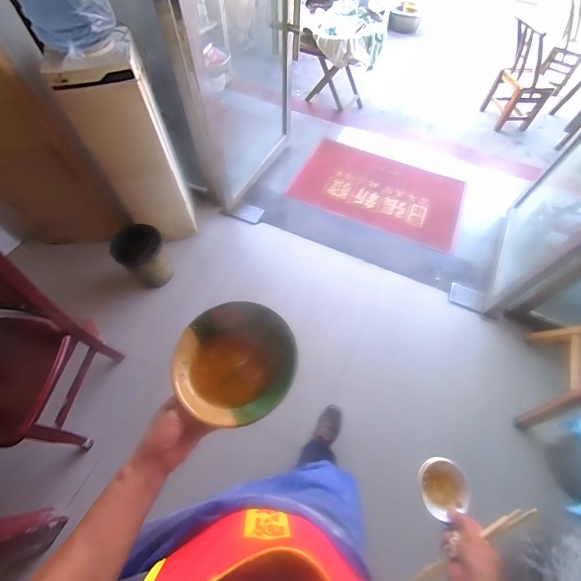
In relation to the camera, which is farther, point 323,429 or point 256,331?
point 323,429

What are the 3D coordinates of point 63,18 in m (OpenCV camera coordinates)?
(-0.781, -0.936, 1.034)

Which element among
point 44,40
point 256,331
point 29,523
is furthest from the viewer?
point 44,40

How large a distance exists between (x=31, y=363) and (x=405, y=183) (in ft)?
8.042

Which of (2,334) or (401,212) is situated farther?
(401,212)

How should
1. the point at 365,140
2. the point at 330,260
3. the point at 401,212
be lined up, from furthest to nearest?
the point at 365,140 → the point at 401,212 → the point at 330,260

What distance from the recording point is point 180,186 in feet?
5.356

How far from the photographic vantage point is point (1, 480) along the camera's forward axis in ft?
4.123

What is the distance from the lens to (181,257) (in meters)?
1.678

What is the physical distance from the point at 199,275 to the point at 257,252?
0.370m

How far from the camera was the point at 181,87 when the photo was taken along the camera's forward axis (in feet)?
4.787

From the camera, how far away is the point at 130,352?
1.611 meters

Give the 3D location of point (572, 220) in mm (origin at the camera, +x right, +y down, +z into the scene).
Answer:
(1553, -387, 1657)

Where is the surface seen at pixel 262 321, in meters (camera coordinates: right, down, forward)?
(-0.049, 0.055, 0.532)

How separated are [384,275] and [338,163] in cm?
103.3

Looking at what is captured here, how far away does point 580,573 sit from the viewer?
0.806 meters

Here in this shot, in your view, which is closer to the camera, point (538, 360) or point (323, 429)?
point (323, 429)

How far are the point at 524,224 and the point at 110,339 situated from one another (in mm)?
2595

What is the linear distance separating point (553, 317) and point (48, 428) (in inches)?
85.44

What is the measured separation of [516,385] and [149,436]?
1.735 m

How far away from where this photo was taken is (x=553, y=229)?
5.689ft

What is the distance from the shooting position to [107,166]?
1446mm

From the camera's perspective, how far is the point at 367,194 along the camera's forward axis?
7.056 ft
